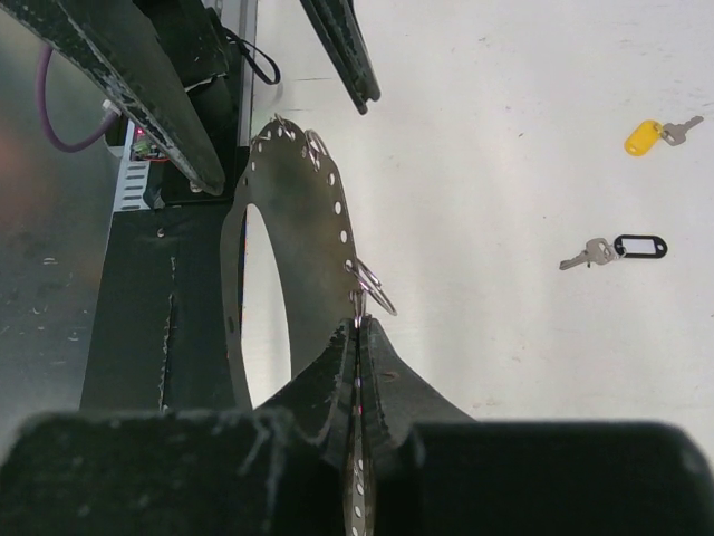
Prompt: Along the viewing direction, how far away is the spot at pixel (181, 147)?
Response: 13.1 cm

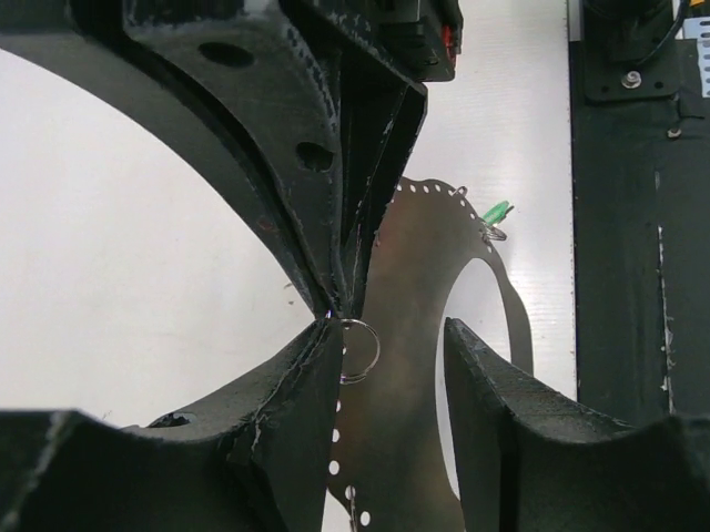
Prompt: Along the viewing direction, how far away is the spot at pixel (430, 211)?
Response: 22.5 cm

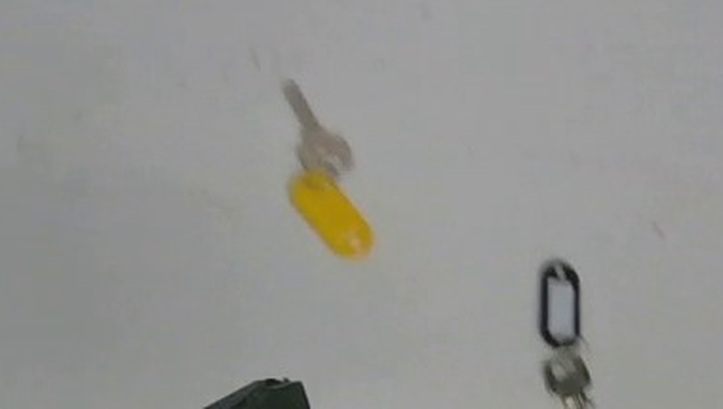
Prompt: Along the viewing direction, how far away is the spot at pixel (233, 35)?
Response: 44.8 cm

